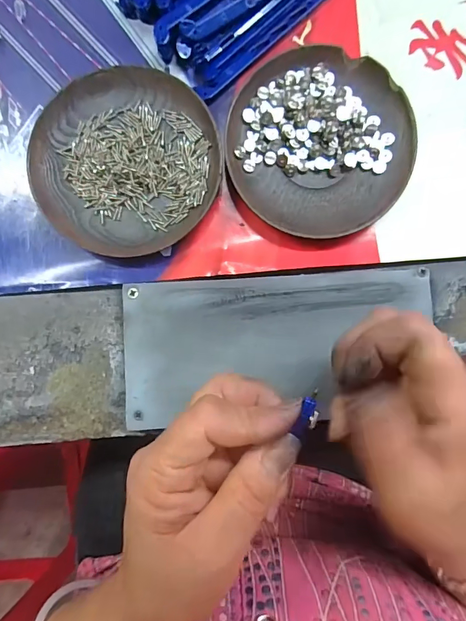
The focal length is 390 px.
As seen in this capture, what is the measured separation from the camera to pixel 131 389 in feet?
0.817

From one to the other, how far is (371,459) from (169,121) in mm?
224

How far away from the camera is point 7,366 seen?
10.15 inches

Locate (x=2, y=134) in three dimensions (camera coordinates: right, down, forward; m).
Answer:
(-0.153, -0.117, 0.258)

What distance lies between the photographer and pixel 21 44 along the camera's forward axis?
0.847 feet

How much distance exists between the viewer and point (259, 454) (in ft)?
0.567

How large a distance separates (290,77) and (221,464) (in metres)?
0.230

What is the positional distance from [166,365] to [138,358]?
19mm

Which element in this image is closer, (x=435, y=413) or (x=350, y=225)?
(x=435, y=413)

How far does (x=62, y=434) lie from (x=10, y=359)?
0.061m

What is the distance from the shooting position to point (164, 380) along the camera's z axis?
24.6 centimetres

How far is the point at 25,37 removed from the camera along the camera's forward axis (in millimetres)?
258

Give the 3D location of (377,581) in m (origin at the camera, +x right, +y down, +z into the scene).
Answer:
(0.086, 0.160, 0.230)

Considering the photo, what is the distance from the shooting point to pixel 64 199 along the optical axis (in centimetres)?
24.7

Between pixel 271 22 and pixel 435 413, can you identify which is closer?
pixel 435 413

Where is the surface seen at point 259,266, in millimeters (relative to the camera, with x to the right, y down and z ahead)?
(17, -29, 250)

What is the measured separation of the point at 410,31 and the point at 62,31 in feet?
0.751

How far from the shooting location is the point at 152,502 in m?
0.163

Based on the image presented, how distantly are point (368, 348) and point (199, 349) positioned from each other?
0.365ft

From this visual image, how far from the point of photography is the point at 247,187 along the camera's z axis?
0.245 m
